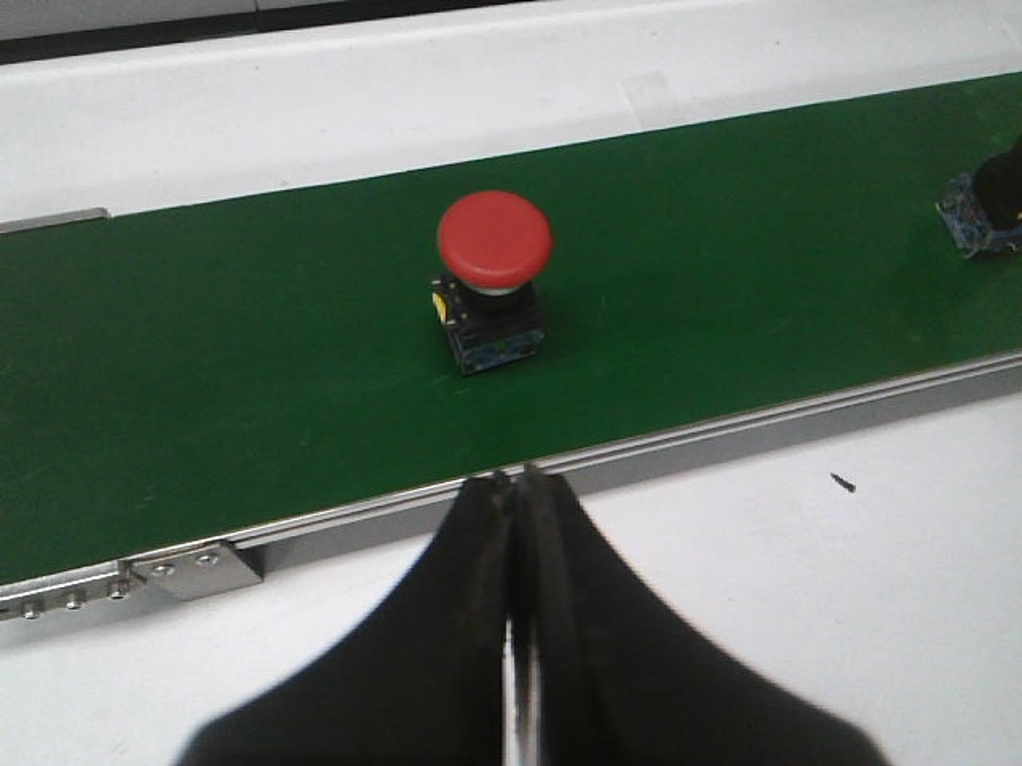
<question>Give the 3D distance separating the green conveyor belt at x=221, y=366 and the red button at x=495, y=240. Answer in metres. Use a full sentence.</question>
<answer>The segment joining the green conveyor belt at x=221, y=366 and the red button at x=495, y=240 has a length of 0.132 metres.</answer>
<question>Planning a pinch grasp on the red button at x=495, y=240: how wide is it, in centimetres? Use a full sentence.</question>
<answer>Width-wise, the red button at x=495, y=240 comes in at 3.7 centimetres.</answer>
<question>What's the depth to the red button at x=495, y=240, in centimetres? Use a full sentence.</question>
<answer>The red button at x=495, y=240 sits 25.1 centimetres from the camera.</answer>
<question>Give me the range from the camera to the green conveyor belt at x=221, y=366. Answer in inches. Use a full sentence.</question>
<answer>The range from the camera to the green conveyor belt at x=221, y=366 is 12.2 inches.</answer>
